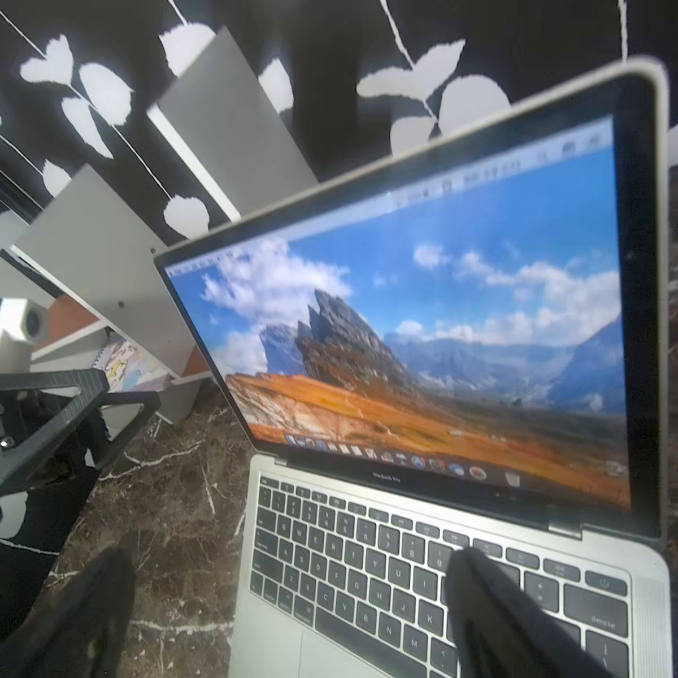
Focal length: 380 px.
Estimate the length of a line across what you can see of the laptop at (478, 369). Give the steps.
Actual size ~ 29.5 cm
Opposite edges: (212, 371), (665, 368)
Apparent size = sqrt((665 - 212)**2 + (371 - 368)**2) = 453 px
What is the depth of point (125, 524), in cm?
62.4
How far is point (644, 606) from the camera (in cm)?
18.6
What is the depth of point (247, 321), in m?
0.285
